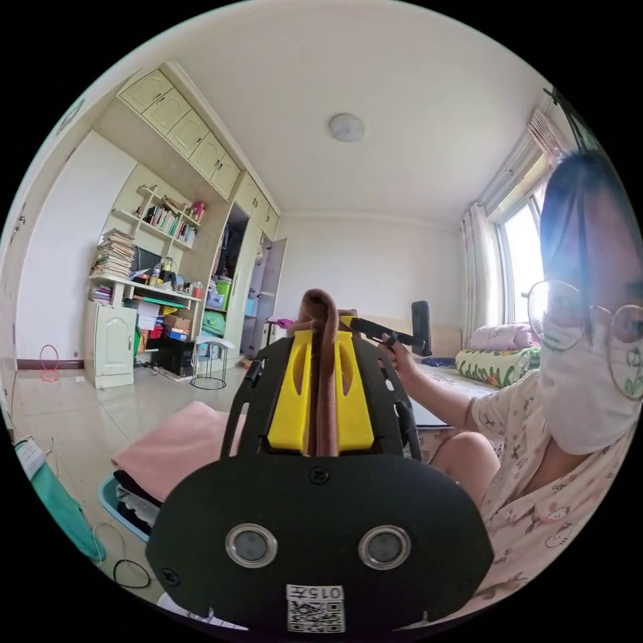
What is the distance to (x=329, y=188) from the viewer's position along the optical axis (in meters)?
2.919

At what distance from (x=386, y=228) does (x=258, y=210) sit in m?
2.517

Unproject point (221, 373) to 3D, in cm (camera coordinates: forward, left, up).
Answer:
(254.9, 154.4, -69.5)

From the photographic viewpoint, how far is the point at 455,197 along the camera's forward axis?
2380mm

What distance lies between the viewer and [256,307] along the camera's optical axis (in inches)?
141.71

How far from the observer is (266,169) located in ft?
8.190

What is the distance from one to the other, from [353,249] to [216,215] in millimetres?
2543

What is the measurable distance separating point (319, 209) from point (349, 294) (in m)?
2.002

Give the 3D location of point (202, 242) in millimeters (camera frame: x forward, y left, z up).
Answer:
(2283, 1794, 1263)

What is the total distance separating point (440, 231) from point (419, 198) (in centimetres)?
95.3

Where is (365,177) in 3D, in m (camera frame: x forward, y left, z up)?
(2.525, -0.703, 2.505)

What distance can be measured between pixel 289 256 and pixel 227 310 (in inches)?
66.89

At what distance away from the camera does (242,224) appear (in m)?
2.823

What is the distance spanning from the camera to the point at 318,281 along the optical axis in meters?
3.539

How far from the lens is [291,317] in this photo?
3484 millimetres

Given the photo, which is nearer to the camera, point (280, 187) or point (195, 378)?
point (195, 378)

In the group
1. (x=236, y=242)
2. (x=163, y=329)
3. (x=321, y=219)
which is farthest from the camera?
(x=321, y=219)

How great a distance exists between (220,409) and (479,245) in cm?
420.8

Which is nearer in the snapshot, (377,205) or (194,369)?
(194,369)

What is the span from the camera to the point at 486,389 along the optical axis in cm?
107.9

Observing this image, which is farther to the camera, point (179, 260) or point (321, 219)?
point (321, 219)

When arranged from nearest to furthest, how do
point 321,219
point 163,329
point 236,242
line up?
point 163,329 < point 236,242 < point 321,219

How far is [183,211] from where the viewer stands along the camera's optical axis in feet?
6.338
